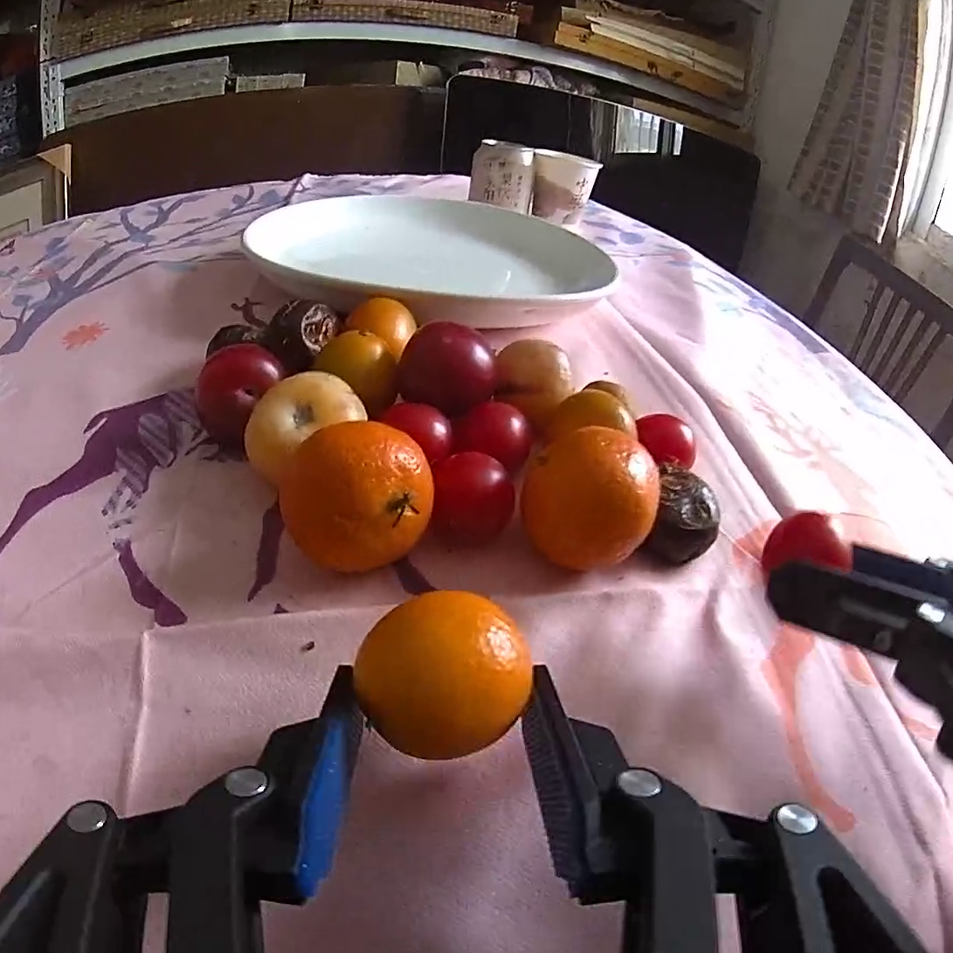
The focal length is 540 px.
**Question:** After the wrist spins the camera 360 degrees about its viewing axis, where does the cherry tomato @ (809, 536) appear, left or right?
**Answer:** right

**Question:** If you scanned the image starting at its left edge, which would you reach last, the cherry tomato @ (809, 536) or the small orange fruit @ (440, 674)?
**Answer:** the cherry tomato

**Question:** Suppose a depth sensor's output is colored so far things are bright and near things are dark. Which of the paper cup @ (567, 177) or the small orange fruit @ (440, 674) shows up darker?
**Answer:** the small orange fruit

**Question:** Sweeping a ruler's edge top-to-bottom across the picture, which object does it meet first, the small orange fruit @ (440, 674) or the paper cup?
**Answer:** the paper cup

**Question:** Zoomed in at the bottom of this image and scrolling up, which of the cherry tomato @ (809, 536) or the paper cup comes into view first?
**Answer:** the cherry tomato

